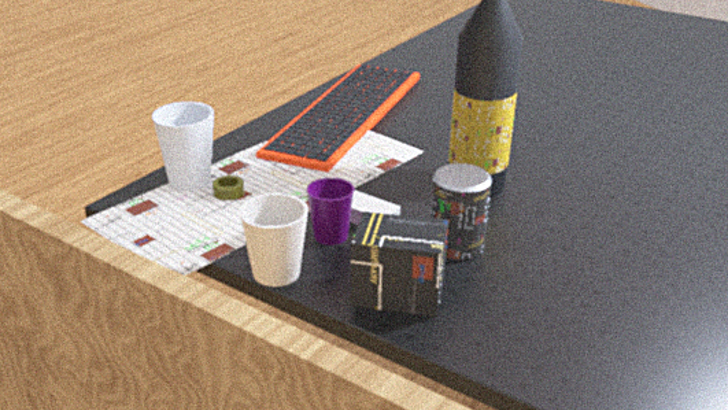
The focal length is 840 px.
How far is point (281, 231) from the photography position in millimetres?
1007

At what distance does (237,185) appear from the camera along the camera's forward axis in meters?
1.247

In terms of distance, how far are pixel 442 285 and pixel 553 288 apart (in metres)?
0.140

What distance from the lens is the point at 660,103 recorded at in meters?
1.583

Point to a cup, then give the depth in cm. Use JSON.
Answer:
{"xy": [185, 143], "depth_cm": 121.9}

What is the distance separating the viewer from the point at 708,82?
5.487 feet

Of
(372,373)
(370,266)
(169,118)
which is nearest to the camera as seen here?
(372,373)

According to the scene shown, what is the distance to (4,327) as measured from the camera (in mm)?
710

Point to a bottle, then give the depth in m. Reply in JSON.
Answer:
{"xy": [486, 85], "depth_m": 1.177}

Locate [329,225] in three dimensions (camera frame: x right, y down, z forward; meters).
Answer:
(-0.046, 0.028, 1.124)

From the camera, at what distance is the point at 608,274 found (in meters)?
1.096

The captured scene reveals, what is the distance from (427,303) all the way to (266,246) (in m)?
0.206

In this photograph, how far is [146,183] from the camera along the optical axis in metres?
1.292

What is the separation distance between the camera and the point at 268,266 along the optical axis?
1040 mm

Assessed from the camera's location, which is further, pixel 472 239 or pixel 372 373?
pixel 472 239

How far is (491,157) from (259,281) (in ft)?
1.301

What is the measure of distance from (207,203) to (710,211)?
730 millimetres

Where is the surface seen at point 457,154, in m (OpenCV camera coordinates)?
(0.136, -0.074, 1.249)
